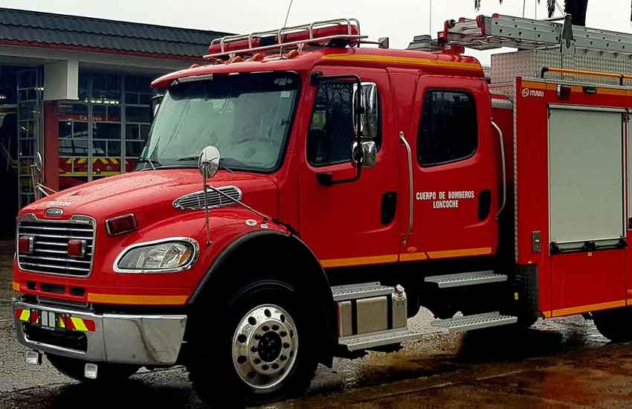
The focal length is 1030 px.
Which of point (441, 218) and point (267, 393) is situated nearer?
point (267, 393)

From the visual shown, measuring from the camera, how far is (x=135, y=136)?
24234 mm

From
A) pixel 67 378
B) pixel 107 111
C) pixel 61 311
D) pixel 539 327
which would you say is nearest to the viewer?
pixel 61 311

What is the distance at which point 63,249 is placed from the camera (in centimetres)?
714

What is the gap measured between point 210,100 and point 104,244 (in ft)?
5.83

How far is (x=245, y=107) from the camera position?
791 cm

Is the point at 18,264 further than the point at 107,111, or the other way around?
the point at 107,111

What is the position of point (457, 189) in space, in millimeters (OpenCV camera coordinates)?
(1209, -130, 8797)

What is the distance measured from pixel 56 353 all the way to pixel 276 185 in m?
1.96

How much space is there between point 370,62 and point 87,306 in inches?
119

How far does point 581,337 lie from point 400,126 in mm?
3999

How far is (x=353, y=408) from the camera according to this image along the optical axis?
22.8 ft

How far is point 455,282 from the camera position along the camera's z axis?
28.8ft

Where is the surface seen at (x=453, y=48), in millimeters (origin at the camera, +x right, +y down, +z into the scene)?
(1242, -1410, 9328)

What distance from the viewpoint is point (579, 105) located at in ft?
31.6

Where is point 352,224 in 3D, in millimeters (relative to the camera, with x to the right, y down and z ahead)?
(288, 160, 8070)

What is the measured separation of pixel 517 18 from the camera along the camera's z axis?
9484mm

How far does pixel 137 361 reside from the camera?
6727 mm

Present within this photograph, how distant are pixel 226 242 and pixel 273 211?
0.75m

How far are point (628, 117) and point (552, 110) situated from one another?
1.19m

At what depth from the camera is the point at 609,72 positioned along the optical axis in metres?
10.2

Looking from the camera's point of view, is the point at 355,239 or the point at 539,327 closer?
the point at 355,239

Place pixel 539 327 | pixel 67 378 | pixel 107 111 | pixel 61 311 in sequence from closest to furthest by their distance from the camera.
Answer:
1. pixel 61 311
2. pixel 67 378
3. pixel 539 327
4. pixel 107 111
